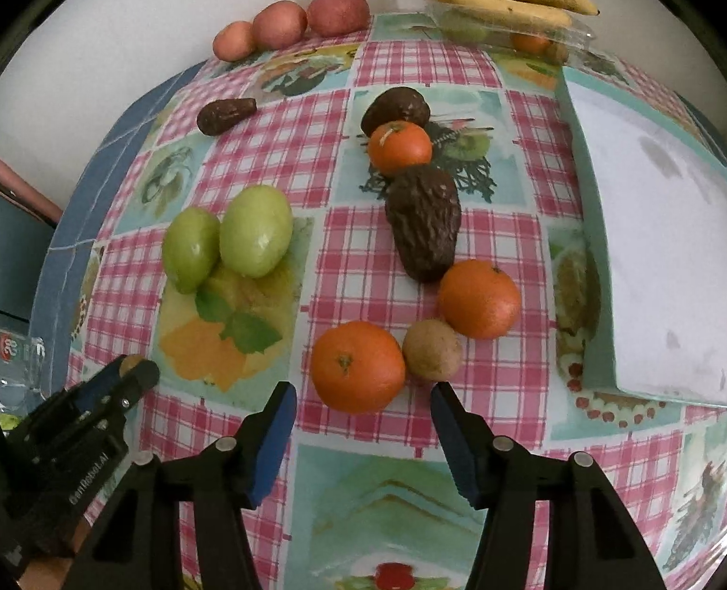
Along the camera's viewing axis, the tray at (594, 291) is 0.11 metres out.
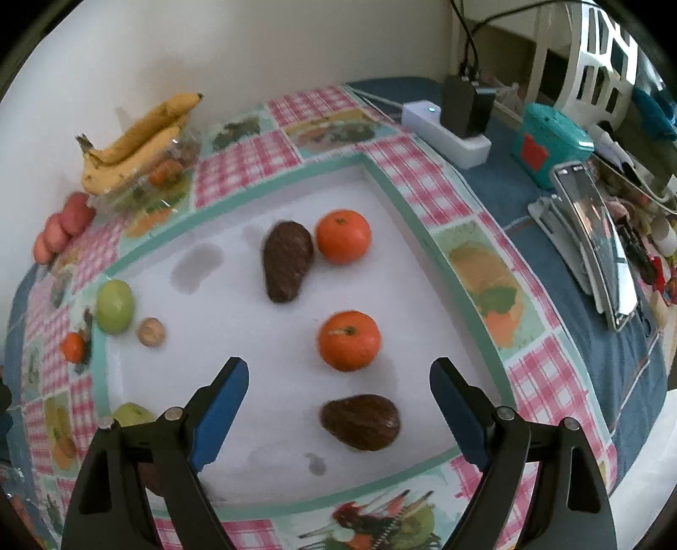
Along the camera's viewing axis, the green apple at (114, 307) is 0.17 metres out.
